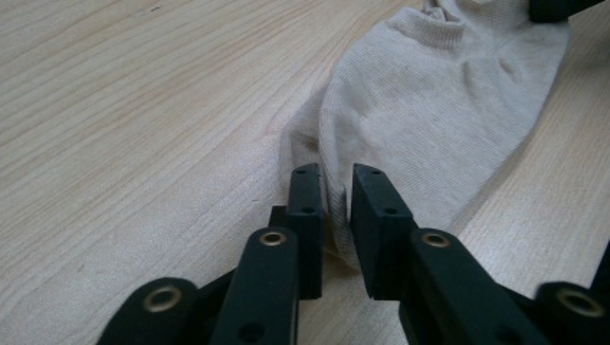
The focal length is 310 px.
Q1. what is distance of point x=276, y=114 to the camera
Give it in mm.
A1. 151 mm

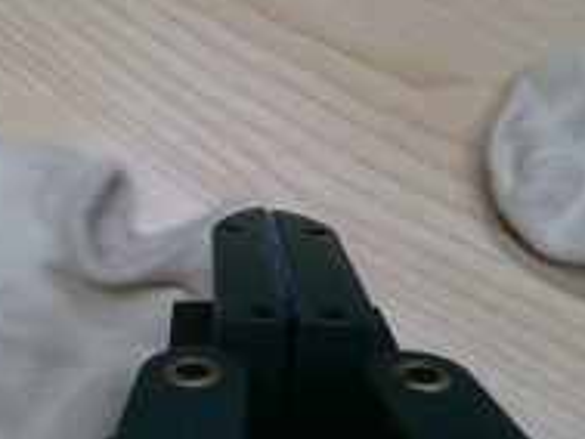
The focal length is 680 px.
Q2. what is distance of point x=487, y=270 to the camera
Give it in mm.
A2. 163 mm

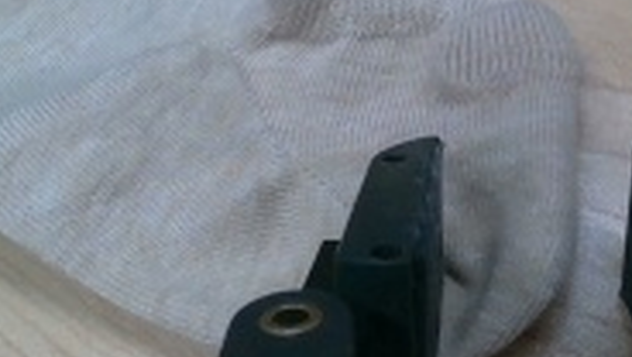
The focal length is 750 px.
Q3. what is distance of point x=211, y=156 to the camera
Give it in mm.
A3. 112 mm

